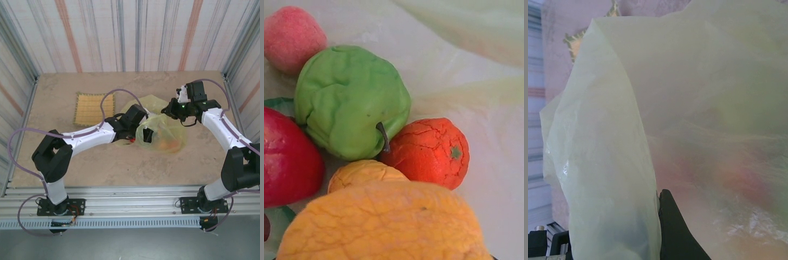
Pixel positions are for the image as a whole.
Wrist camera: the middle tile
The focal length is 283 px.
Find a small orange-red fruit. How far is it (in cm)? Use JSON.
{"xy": [427, 152], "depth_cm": 18.5}
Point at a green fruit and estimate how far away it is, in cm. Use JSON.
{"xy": [351, 100], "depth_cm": 15.5}
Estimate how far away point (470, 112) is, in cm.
26.6
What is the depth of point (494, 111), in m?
0.28
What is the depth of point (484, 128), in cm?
26.9
